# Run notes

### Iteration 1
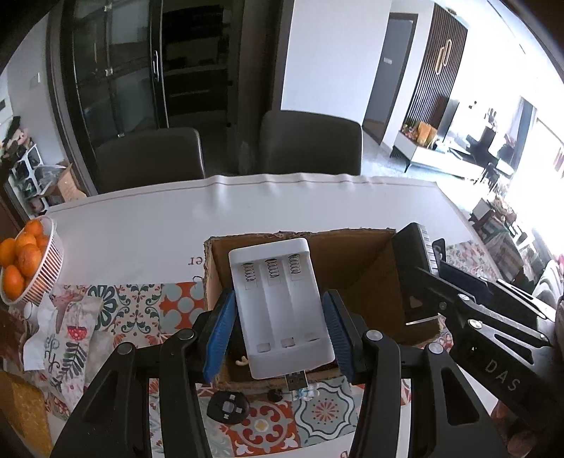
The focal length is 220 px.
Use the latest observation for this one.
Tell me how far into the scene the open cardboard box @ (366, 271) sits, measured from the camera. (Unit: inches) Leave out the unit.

12.8


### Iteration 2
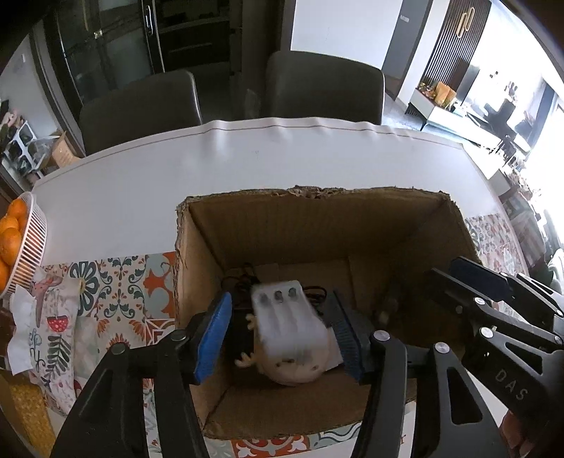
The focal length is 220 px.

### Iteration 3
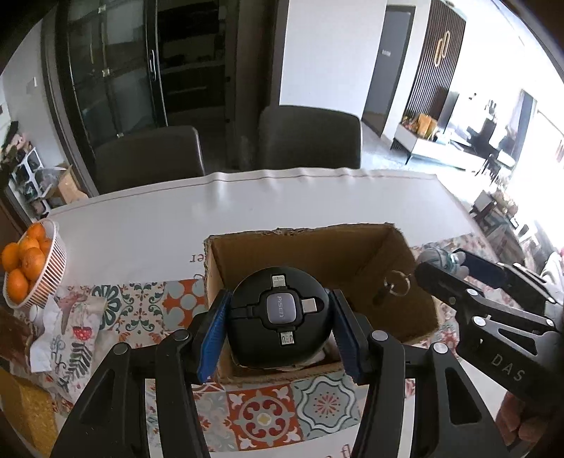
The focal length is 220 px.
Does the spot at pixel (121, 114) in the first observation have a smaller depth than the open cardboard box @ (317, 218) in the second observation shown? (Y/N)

N

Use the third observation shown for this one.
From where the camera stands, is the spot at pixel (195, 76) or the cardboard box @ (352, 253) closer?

cardboard box @ (352, 253)

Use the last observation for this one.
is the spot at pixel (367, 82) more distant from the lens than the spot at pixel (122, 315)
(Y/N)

Y

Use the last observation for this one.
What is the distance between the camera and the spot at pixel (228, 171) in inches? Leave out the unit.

65.6

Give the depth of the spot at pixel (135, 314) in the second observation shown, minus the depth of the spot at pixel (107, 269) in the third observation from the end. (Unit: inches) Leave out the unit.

-4.0

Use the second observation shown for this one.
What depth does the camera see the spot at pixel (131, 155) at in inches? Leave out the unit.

14.2

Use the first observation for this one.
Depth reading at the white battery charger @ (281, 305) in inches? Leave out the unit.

4.6

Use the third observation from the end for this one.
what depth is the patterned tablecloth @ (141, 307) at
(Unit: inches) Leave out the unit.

11.9

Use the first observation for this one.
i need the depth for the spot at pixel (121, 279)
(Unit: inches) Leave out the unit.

12.8

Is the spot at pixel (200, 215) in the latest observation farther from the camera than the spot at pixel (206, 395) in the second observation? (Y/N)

Y

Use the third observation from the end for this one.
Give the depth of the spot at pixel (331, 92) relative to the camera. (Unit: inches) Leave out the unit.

43.2

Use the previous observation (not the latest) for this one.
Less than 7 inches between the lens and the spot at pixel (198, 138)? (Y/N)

N

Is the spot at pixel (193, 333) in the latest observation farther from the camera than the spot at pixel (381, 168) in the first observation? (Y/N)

N

